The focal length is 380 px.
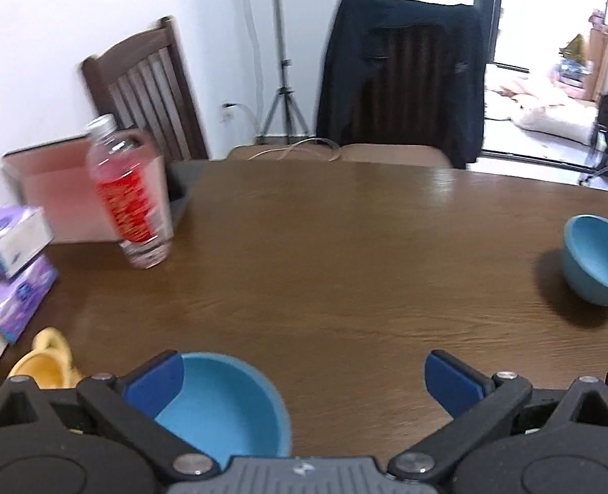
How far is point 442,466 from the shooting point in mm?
57

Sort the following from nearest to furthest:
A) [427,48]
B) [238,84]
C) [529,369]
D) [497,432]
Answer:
1. [497,432]
2. [529,369]
3. [427,48]
4. [238,84]

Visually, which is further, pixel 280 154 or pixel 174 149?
pixel 280 154

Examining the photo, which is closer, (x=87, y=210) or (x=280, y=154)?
(x=87, y=210)

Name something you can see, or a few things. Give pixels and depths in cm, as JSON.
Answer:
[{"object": "red-labelled bottle", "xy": [127, 197], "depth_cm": 44.3}, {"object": "worktop", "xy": [357, 276], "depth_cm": 49.9}, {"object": "yellow mug", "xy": [46, 367], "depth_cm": 35.1}]

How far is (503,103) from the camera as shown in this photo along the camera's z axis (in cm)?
267.2

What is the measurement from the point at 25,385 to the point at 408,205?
23.12 inches

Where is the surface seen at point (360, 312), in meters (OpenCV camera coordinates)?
(0.069, 0.080, 0.459)

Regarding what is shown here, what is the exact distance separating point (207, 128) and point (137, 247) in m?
1.069

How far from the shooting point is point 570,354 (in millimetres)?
385

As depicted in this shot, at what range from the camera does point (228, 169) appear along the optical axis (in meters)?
0.706

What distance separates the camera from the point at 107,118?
39.2 centimetres

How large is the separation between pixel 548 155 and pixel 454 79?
61.12 inches

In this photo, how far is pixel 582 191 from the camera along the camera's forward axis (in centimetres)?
62.5

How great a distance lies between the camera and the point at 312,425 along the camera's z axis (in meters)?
0.359

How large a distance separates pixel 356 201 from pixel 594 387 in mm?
550

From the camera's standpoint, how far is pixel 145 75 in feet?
2.968

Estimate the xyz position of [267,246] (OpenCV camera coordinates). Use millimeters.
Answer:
(-52, -1, 549)
